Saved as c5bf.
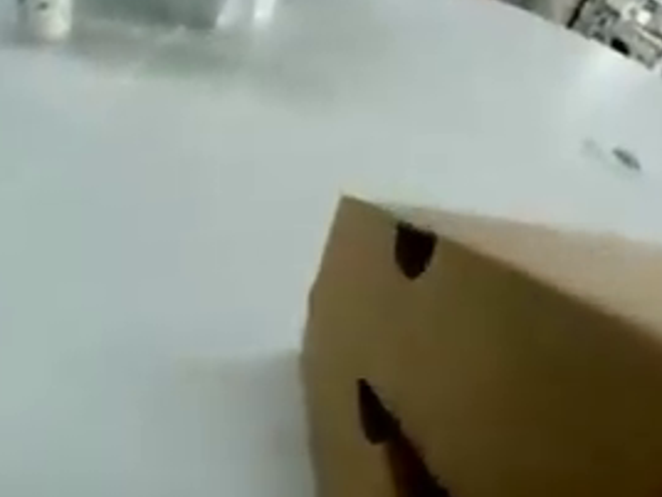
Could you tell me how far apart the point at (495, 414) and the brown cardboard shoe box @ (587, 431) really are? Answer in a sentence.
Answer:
The 3D distance between the point at (495, 414) and the brown cardboard shoe box @ (587, 431) comes to 23 mm.
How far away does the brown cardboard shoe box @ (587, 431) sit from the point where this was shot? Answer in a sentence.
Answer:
From where the picture was taken, the brown cardboard shoe box @ (587, 431) is about 63 mm away.
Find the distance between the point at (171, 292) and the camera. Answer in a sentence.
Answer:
The point at (171, 292) has a depth from the camera of 252 mm.
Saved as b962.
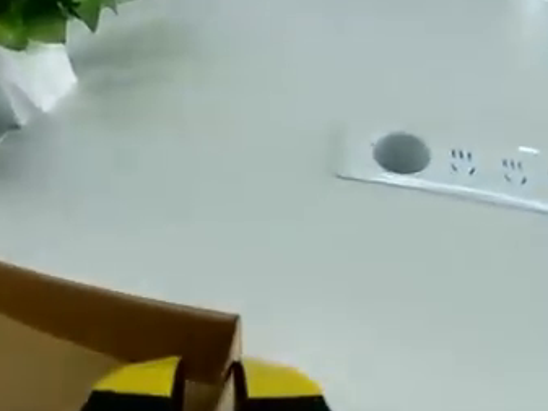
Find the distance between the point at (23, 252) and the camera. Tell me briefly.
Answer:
The scene depth at the point at (23, 252) is 219 mm.
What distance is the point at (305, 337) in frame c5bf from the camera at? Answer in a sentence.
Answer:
From where the picture was taken, the point at (305, 337) in frame c5bf is about 233 mm away.
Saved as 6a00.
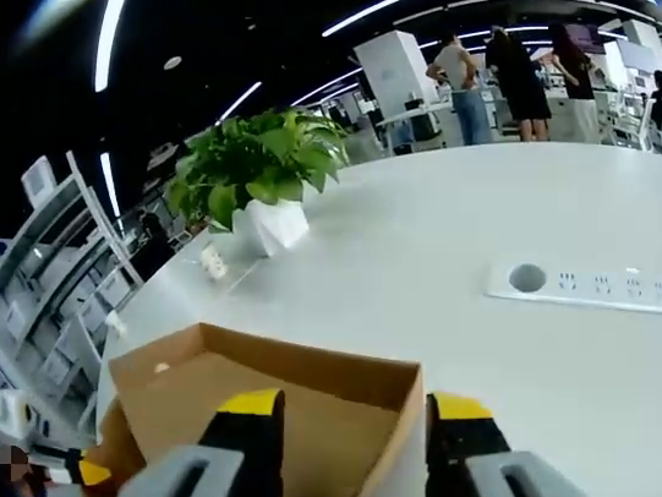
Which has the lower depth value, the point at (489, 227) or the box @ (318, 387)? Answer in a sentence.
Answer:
Comparing the point at (489, 227) with the box @ (318, 387), the nearer to the camera is the box @ (318, 387).
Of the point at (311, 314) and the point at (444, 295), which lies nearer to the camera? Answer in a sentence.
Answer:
Comparing the point at (311, 314) with the point at (444, 295), the nearer to the camera is the point at (444, 295).
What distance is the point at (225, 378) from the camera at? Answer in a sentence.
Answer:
From where the picture was taken, the point at (225, 378) is about 233 mm away.
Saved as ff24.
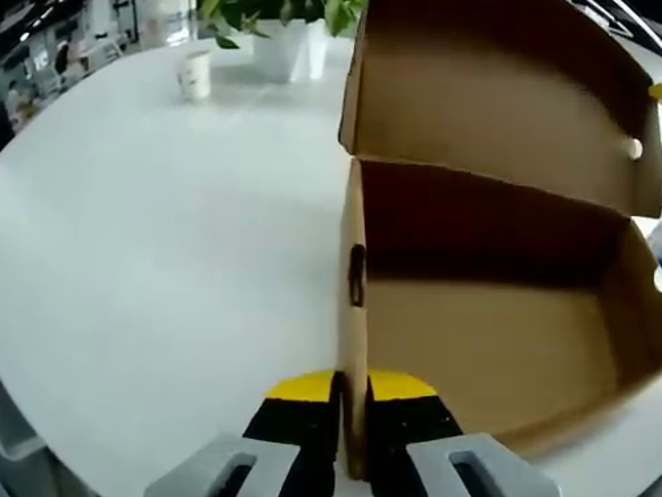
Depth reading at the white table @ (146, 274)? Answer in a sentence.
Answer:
The white table @ (146, 274) lies at roughly 200 mm from the camera.
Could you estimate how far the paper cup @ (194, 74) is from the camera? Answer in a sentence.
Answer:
The camera's distance to the paper cup @ (194, 74) comes out to 366 mm.
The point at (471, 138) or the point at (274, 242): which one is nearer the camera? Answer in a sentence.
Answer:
Of the point at (471, 138) and the point at (274, 242), the lower depth value goes to the point at (471, 138).
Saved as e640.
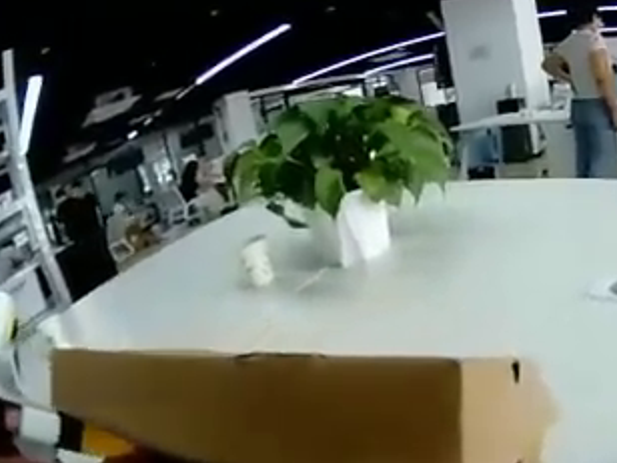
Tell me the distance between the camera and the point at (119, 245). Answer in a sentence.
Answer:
The camera's distance to the point at (119, 245) comes out to 5139 mm.
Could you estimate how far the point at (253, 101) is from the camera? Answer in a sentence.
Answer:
The camera is separated from the point at (253, 101) by 6656 mm.
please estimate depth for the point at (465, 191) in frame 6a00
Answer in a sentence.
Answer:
The distance from the camera to the point at (465, 191) in frame 6a00 is 420 mm.
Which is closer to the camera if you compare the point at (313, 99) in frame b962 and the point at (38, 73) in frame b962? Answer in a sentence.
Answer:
Comparing the point at (313, 99) in frame b962 and the point at (38, 73) in frame b962, the smaller distance from the camera belongs to the point at (313, 99) in frame b962.
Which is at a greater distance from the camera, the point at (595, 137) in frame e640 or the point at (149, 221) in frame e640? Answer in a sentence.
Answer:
Comparing how far the point at (595, 137) in frame e640 and the point at (149, 221) in frame e640 are from the camera, the farther is the point at (149, 221) in frame e640.
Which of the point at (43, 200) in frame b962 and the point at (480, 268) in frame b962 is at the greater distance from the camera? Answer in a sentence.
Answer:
Of the pair the point at (43, 200) in frame b962 and the point at (480, 268) in frame b962, the one farther out is the point at (43, 200) in frame b962.
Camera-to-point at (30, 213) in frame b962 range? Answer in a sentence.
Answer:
The depth of the point at (30, 213) in frame b962 is 249 mm.
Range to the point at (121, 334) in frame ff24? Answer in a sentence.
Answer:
From where the picture was taken, the point at (121, 334) in frame ff24 is about 167 mm away.
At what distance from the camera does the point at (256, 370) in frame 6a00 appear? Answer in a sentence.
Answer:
The depth of the point at (256, 370) in frame 6a00 is 247 mm.
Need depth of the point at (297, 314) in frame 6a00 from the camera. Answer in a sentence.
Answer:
The camera is separated from the point at (297, 314) in frame 6a00 by 329 mm.
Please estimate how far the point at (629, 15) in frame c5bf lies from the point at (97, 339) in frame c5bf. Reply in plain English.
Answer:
Straight-line distance, the point at (629, 15) in frame c5bf to the point at (97, 339) in frame c5bf: 4786 mm.
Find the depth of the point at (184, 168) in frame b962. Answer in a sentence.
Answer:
The photo places the point at (184, 168) in frame b962 at a depth of 253 mm.
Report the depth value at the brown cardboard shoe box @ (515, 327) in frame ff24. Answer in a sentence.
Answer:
Measured from the camera, the brown cardboard shoe box @ (515, 327) in frame ff24 is 174 mm away.
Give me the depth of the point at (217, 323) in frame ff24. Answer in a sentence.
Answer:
The point at (217, 323) in frame ff24 has a depth from the camera of 181 mm.
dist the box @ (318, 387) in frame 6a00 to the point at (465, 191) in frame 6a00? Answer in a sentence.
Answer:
The estimated distance from the point at (465, 191) in frame 6a00 to the box @ (318, 387) in frame 6a00 is 410 mm.
